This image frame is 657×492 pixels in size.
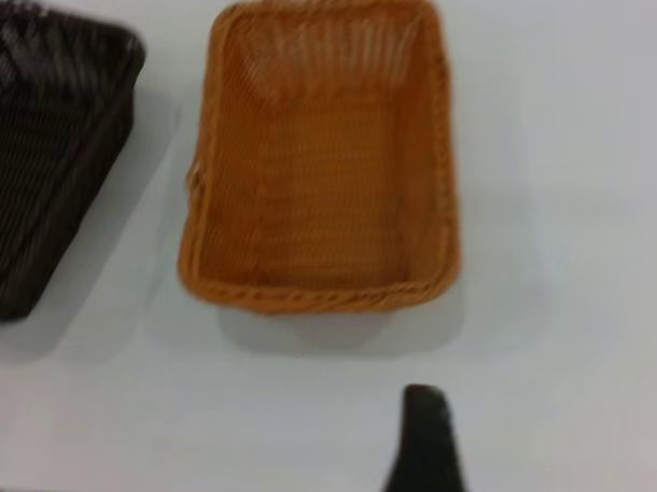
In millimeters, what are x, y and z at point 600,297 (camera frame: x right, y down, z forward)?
(198, 38, 483)

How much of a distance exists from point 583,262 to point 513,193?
0.253 feet

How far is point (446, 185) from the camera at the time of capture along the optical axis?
466 mm

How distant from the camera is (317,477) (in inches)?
17.80

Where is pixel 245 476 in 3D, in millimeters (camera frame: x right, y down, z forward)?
(-58, 162, 459)

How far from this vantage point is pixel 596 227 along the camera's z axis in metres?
0.508

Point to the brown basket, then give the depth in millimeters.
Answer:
(321, 162), 571 millimeters

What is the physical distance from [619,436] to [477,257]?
15.7 centimetres

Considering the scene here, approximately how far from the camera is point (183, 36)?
66.2cm

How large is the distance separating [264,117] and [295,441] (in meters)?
0.290

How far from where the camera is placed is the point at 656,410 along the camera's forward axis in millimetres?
443

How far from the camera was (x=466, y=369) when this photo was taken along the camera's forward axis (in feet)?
1.549

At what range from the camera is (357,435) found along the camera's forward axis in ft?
1.514

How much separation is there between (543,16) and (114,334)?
18.52 inches

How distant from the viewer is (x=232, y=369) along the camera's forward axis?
0.495 m
